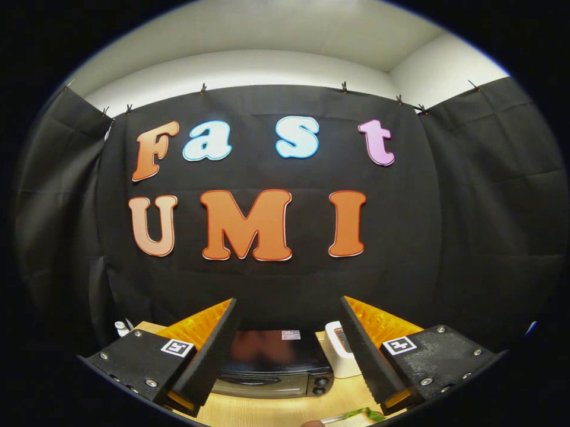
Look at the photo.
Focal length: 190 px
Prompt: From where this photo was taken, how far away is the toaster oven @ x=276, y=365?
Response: 27.3 cm

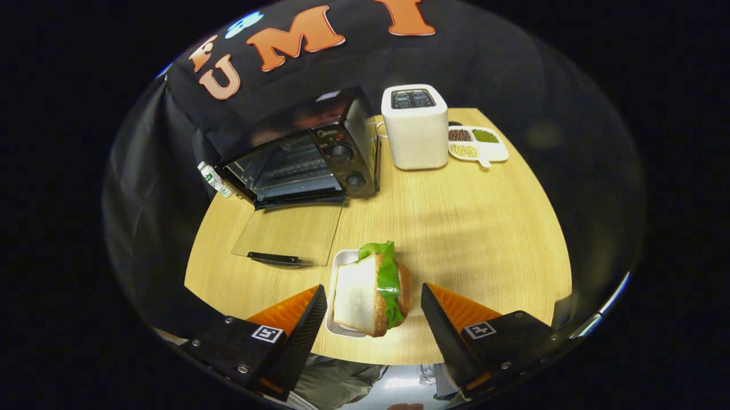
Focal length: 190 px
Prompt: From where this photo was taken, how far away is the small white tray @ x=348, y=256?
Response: 28.2 cm

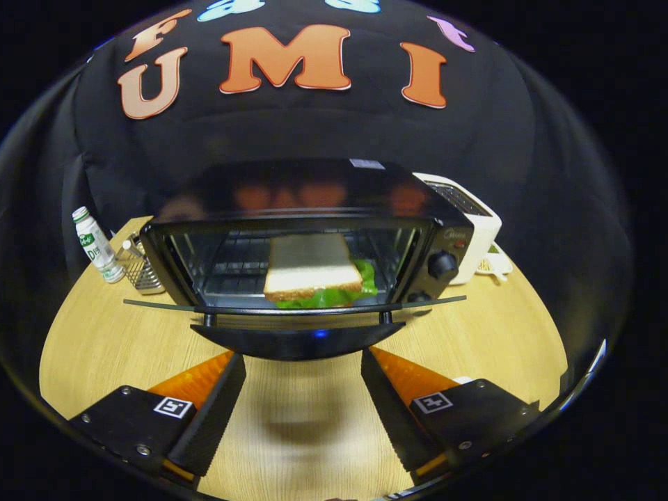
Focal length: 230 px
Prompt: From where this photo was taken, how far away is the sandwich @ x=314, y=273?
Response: 20.5 cm

